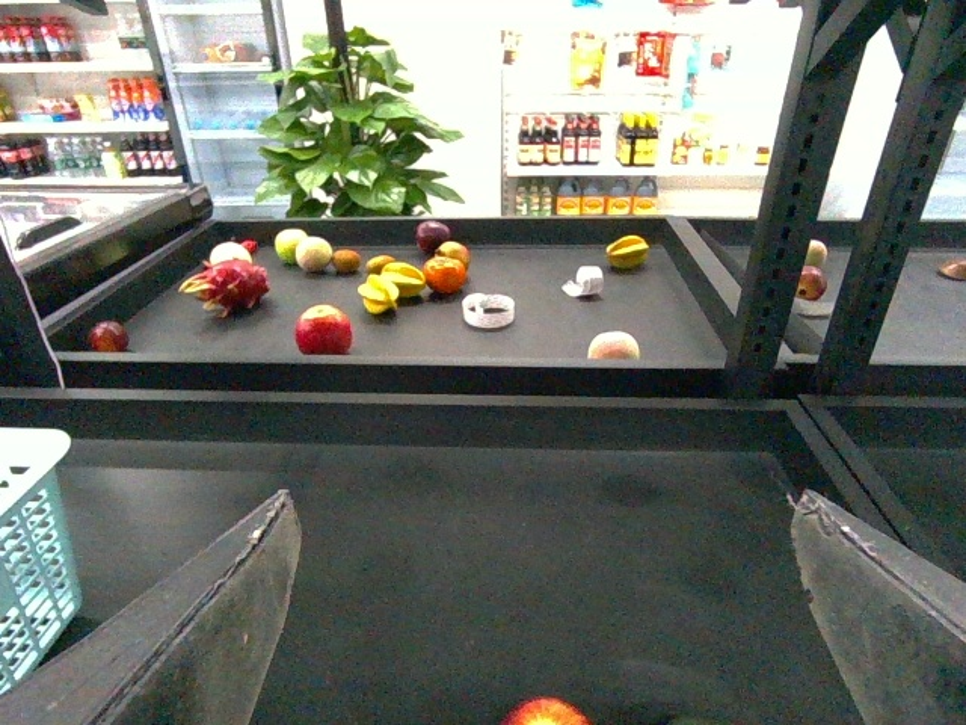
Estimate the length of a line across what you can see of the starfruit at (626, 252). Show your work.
Actual span ≈ 9.1 cm
Opposite edges: (607, 252), (648, 252)
Span in pixels = 648 − 607 = 41 px
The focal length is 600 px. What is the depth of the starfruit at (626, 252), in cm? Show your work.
Depth = focal length × actual span / span in pixels = 600 × 9.1 / 41 = 133.2 cm
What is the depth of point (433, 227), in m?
1.411
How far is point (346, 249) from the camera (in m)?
1.405
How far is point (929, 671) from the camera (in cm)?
7.2
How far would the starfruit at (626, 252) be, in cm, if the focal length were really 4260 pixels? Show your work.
Depth = focal length × actual span / span in pixels = 4260 × 9.1 / 41 = 945.5 cm
